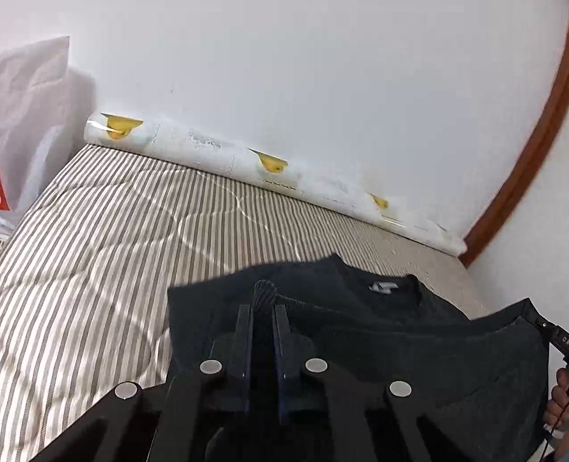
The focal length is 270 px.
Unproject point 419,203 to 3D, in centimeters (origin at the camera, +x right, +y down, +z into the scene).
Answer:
(32.9, -6.7, 60.5)

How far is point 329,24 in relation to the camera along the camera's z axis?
33.9 centimetres

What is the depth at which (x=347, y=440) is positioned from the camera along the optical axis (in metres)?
0.05

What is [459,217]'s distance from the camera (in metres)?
0.67

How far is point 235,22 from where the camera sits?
31.4 cm

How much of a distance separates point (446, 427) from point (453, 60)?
61.3 centimetres

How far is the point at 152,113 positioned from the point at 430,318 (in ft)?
1.69

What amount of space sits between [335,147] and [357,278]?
0.25 meters

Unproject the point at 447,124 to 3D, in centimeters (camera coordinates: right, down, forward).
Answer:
(36.1, -23.1, 48.8)

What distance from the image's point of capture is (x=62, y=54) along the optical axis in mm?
219

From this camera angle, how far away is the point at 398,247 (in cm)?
50.8

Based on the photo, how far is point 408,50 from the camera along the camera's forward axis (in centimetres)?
38.0

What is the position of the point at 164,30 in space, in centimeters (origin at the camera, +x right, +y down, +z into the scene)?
(-16.7, -30.2, 29.4)

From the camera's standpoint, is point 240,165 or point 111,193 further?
point 240,165

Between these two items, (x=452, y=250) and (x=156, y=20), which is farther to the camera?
(x=452, y=250)

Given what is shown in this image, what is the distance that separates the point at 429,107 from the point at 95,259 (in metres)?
0.60

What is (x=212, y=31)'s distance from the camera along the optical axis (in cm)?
31.5

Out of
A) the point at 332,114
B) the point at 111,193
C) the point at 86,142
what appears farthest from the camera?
the point at 332,114

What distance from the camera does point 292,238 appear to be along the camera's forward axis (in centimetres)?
36.9

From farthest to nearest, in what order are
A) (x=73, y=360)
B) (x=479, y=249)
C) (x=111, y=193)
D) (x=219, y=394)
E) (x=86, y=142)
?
(x=479, y=249) → (x=86, y=142) → (x=111, y=193) → (x=73, y=360) → (x=219, y=394)

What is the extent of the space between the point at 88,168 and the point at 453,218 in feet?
2.72

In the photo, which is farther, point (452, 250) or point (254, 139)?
point (452, 250)

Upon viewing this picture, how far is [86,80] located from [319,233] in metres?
0.45
